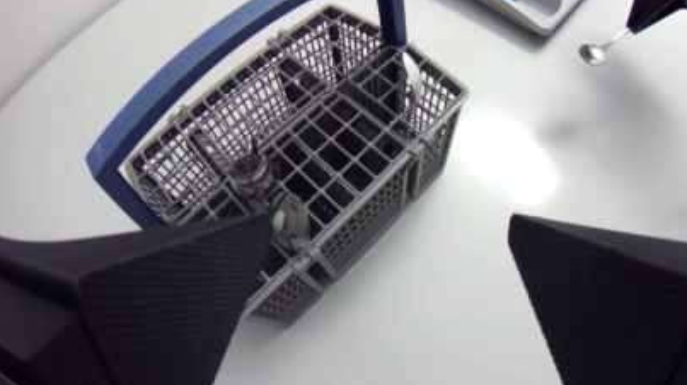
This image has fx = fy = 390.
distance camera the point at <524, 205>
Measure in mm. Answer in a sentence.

The depth of the point at <524, 205> is 337 mm.

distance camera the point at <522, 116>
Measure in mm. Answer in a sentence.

The depth of the point at <522, 116> is 373 mm.

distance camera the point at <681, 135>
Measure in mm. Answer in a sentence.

The depth of the point at <681, 135> is 337 mm.

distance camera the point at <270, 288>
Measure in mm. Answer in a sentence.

The depth of the point at <270, 288> is 214 mm.

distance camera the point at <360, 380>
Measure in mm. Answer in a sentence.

The depth of the point at <360, 380> is 295 mm.

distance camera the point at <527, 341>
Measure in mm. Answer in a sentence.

The depth of the point at <527, 341> is 289 mm.

